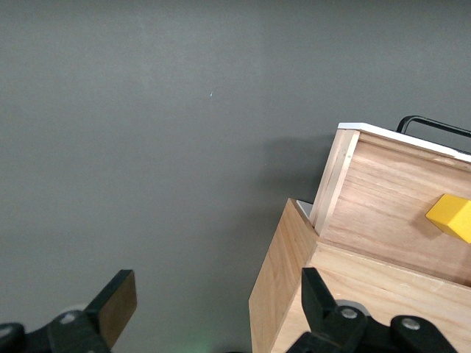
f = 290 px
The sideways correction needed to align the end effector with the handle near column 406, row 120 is 251 mm right.
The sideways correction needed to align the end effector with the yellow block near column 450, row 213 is 326 mm right.
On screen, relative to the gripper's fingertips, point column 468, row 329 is lower.
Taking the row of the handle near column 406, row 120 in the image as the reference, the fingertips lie below it.
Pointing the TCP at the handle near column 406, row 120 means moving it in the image up.
